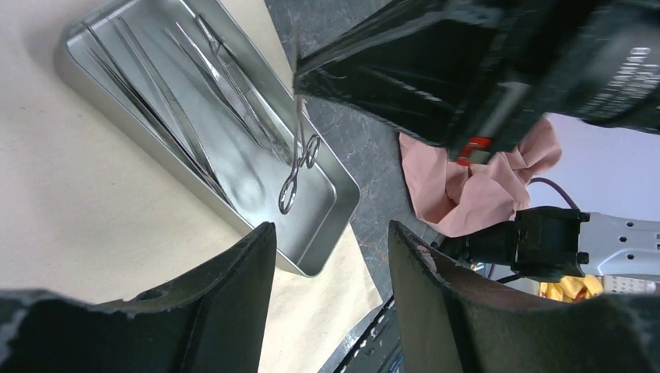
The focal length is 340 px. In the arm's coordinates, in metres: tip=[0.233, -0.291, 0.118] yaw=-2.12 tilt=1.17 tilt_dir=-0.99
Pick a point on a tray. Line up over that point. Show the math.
Tray: pixel (253, 172)
Going straight down, the gripper lands at: (221, 227)
Gap right in the picture ≈ 0.023 m
Gap up in the picture ≈ 0.039 m
Picture right, in the arm's axes = (cos(yaw), sin(yaw)) = (cos(-2.12), sin(-2.12)) = (-0.522, -0.853)
Picture up, in the arm's axes = (-sin(yaw), cos(yaw)) = (0.853, -0.522)
Move = gap right × picture right + gap up × picture up = 0.023 × (-0.522, -0.853) + 0.039 × (0.853, -0.522) = (0.021, -0.040) m
Target = tip + move = (0.233, -0.291) + (0.021, -0.040) = (0.254, -0.331) m
Length of the move = √(0.021² + (-0.040)²) = 0.045 m
Lined up already (within 0.02 m)? 0.045 ≥ 0.02, so no
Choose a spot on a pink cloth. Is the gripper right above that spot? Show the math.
Pink cloth: pixel (466, 198)
Going straight down, the gripper lands at: (221, 227)
Gap right in the picture ≈ 0.309 m
Gap up in the picture ≈ 0.032 m
Picture right, in the arm's axes = (cos(yaw), sin(yaw)) = (cos(-2.12), sin(-2.12)) = (-0.522, -0.853)
Picture up, in the arm's axes = (-sin(yaw), cos(yaw)) = (0.853, -0.522)
Move = gap right × picture right + gap up × picture up = 0.309 × (-0.522, -0.853) + 0.032 × (0.853, -0.522) = (-0.134, -0.280) m
Target = tip + move = (0.233, -0.291) + (-0.134, -0.280) = (0.099, -0.571) m
Length of the move = √((-0.134)² + (-0.280)²) = 0.310 m
Lined up (within 0.02 m)? 0.310 ≥ 0.02, so no
